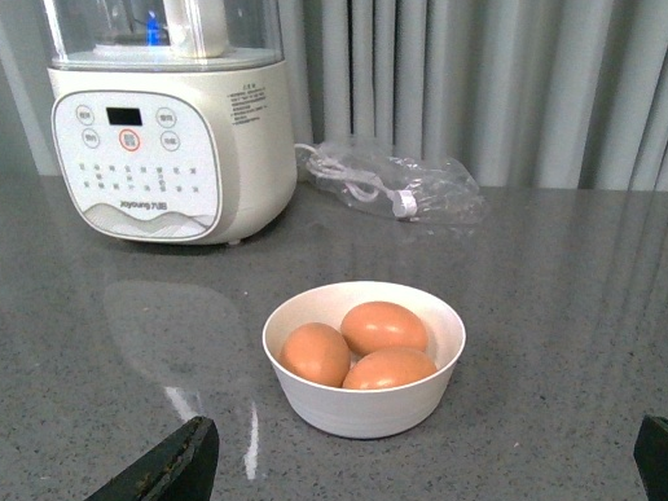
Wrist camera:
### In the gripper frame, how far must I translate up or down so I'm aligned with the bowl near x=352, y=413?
109mm down.

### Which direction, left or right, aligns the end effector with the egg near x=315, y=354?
Left.

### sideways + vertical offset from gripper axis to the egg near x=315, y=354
42mm left, 96mm down.

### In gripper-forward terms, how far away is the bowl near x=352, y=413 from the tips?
131mm.

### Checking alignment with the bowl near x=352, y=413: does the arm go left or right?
Left.

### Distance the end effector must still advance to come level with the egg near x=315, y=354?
167mm.

